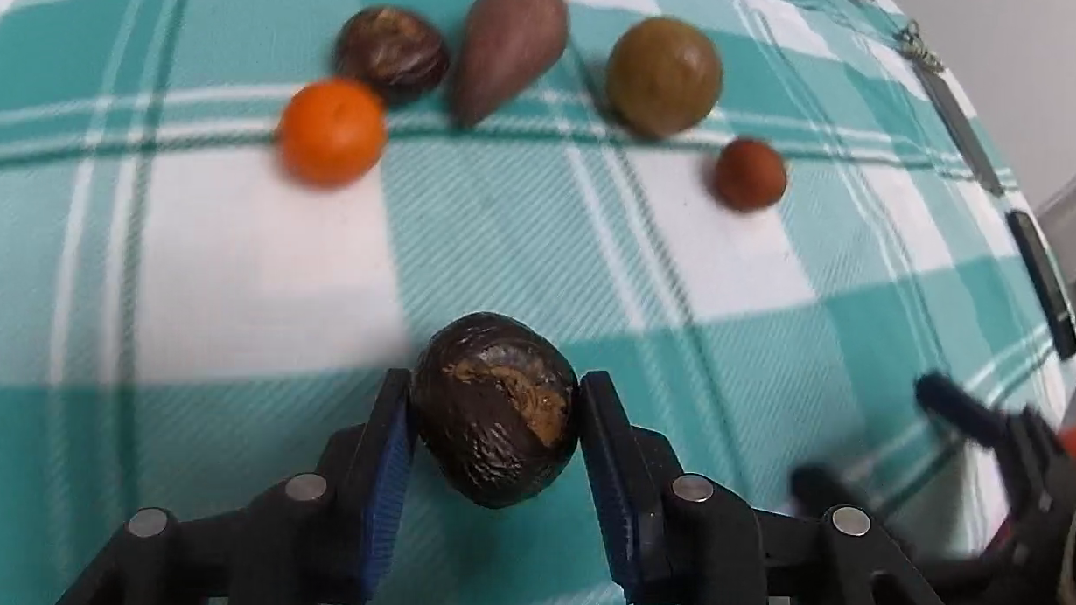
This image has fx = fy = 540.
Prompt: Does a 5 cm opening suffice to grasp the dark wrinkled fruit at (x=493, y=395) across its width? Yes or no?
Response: yes

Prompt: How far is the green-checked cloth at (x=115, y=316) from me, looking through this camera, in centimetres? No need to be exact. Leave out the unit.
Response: 12

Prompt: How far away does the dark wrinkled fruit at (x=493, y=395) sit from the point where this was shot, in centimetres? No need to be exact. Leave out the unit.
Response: 11

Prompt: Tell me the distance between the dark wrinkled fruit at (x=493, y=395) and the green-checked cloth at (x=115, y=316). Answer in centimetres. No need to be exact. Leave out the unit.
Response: 11

